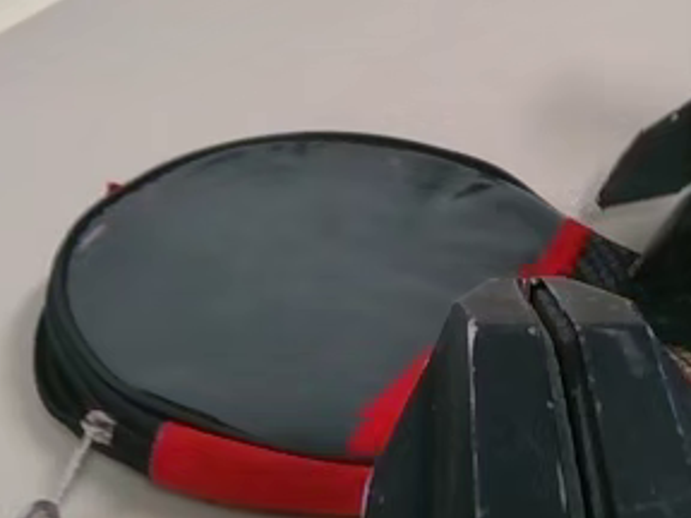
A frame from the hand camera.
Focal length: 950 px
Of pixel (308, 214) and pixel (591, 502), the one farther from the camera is pixel (308, 214).
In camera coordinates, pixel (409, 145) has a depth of 395mm.
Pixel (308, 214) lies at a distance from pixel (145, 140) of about 132mm.
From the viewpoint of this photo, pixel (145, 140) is 468mm away.
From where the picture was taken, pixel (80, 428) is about 299mm away.
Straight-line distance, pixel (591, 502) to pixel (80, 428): 258mm.
